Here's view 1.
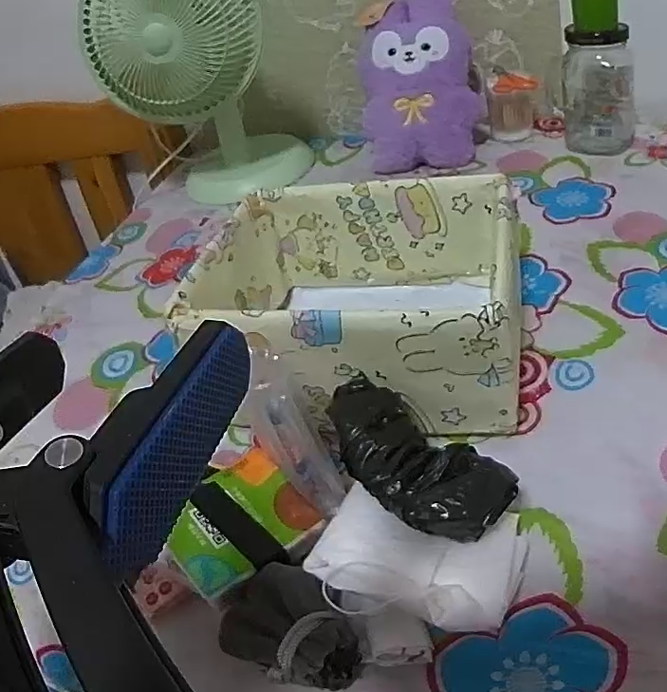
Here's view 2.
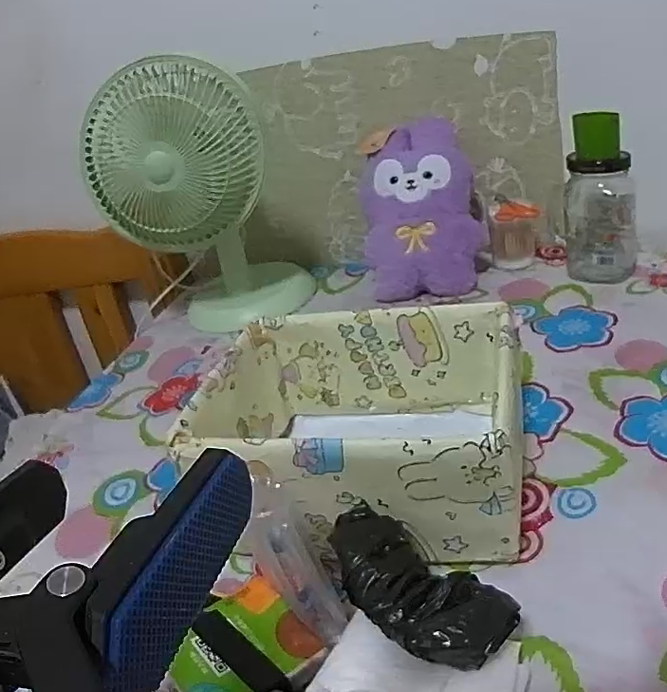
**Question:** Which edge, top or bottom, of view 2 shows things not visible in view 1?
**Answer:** top

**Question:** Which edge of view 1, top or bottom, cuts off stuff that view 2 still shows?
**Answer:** top

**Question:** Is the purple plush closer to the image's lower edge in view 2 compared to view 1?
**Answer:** yes

